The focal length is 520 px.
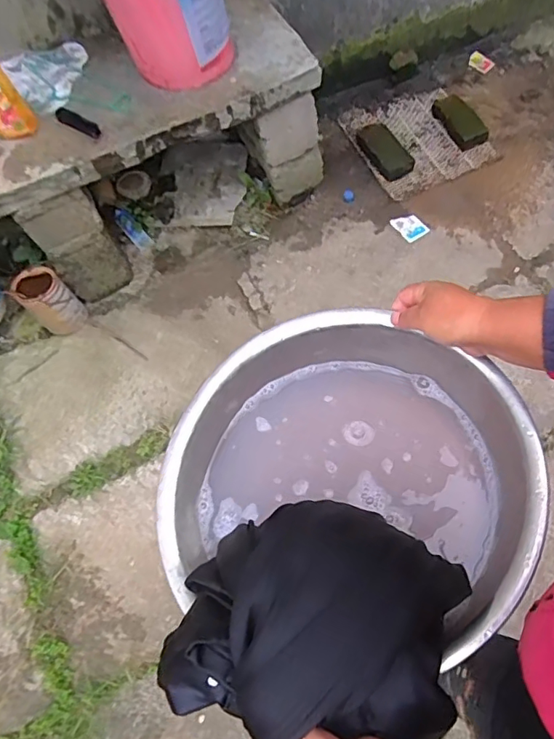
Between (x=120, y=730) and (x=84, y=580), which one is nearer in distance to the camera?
(x=120, y=730)

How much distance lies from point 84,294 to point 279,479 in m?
1.403

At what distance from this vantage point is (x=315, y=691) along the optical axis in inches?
12.76

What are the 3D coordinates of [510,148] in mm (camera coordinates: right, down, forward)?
(874, -789, 1853)

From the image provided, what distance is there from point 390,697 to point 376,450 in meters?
0.265

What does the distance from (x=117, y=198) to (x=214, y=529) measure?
1717 millimetres

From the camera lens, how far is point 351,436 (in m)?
0.577

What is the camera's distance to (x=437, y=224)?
68.12 inches

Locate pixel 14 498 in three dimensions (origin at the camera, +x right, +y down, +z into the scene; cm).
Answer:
(-67.9, 37.4, 157.2)

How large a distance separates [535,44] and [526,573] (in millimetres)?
2369

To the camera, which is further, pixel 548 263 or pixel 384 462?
pixel 548 263

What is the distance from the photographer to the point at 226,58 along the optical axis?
59.80 inches

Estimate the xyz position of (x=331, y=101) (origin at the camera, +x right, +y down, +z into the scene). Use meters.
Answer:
(0.248, -0.996, 2.101)

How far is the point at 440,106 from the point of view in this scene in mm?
2027

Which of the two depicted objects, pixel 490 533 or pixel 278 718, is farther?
pixel 490 533

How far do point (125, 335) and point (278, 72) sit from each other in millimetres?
891

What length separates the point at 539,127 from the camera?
187.1 centimetres

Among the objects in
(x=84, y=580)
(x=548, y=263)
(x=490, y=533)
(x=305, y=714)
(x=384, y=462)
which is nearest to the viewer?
(x=305, y=714)

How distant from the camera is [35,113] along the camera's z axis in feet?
5.191

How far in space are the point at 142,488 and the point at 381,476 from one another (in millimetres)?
1097

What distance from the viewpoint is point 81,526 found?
149.7 cm

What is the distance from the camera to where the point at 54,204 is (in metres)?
1.577

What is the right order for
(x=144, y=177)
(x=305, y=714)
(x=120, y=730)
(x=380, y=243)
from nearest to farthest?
(x=305, y=714), (x=120, y=730), (x=380, y=243), (x=144, y=177)
